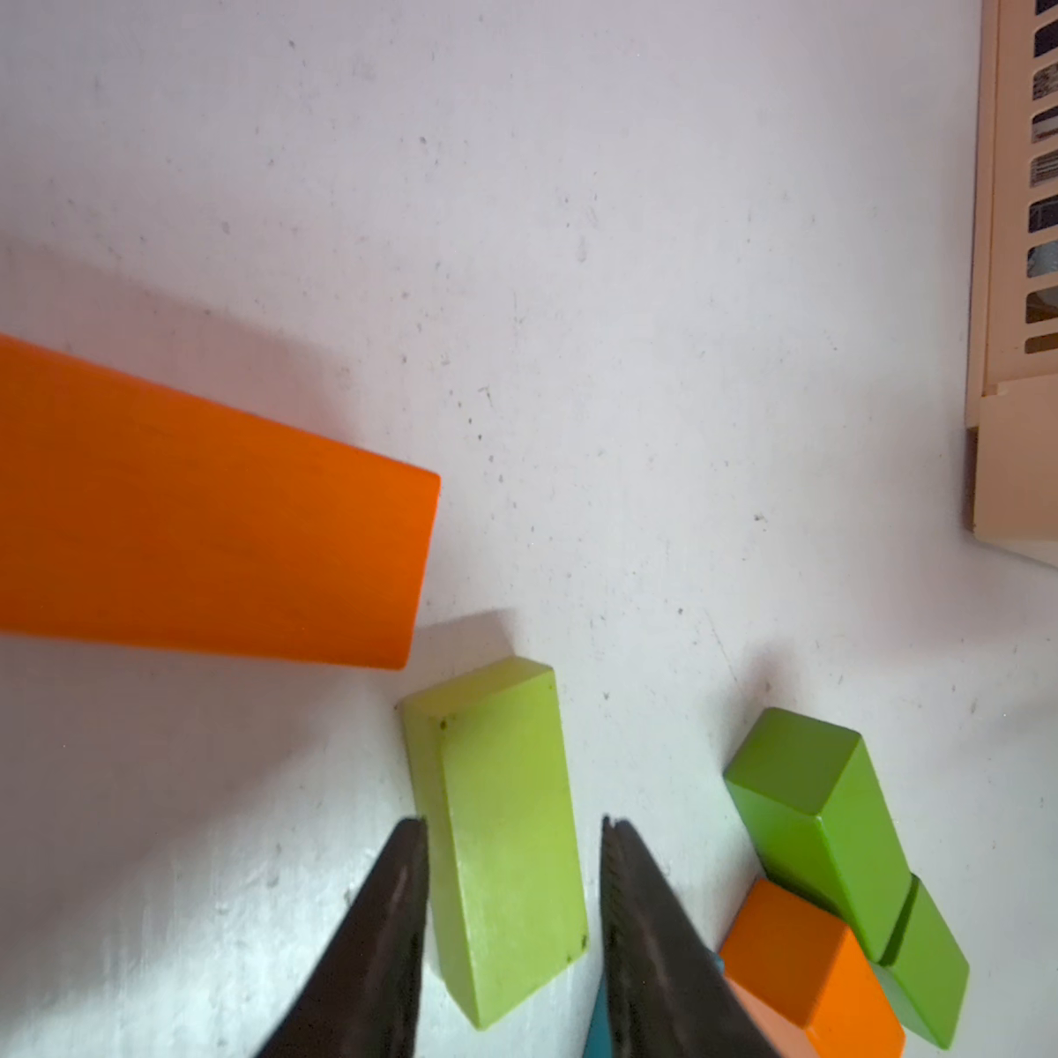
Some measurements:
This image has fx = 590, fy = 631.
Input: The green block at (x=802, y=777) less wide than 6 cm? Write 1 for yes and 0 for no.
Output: 1
